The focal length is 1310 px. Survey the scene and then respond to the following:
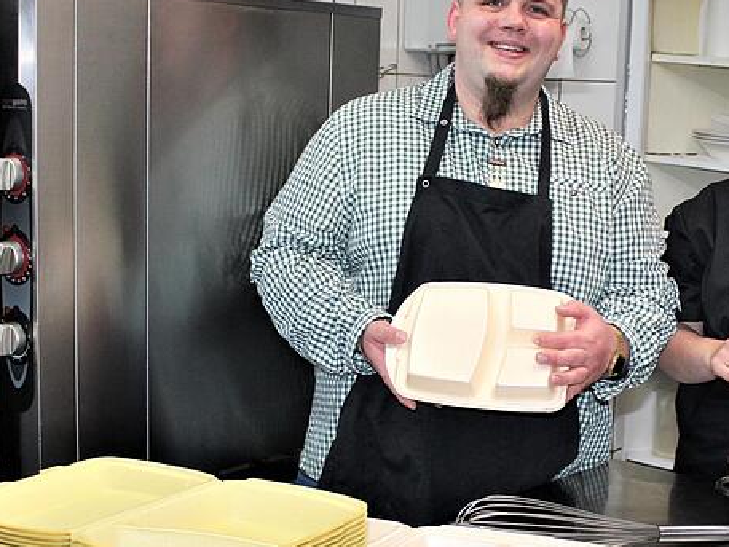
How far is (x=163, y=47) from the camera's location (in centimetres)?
204

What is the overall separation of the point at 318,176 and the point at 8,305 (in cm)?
48

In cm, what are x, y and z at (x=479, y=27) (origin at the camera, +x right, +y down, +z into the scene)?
(17, -36, 188)

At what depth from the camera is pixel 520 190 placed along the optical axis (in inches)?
75.6

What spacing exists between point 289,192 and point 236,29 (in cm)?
34

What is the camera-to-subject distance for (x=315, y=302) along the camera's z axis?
1818 mm

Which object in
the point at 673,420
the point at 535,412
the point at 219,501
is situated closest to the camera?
the point at 219,501

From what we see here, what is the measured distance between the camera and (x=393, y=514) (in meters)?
1.86

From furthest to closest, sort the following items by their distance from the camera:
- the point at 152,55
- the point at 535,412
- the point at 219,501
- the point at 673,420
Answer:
1. the point at 673,420
2. the point at 152,55
3. the point at 535,412
4. the point at 219,501

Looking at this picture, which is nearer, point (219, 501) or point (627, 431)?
point (219, 501)

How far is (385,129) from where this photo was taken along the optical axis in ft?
6.38

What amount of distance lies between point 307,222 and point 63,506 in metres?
0.87

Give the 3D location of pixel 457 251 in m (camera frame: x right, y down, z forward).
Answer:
(0.13, -0.03, 1.87)

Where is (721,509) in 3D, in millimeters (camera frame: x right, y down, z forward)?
(491, 325, 1772)

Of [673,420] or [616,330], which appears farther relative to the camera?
[673,420]

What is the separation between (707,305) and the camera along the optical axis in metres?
2.08

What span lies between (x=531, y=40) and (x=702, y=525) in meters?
0.72

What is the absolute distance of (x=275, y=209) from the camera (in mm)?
1994

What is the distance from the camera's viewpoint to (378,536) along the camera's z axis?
132 cm

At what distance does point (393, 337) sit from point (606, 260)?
45 centimetres

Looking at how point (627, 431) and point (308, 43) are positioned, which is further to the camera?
point (627, 431)

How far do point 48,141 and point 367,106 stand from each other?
466 millimetres

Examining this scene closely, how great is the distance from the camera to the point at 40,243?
1891 mm
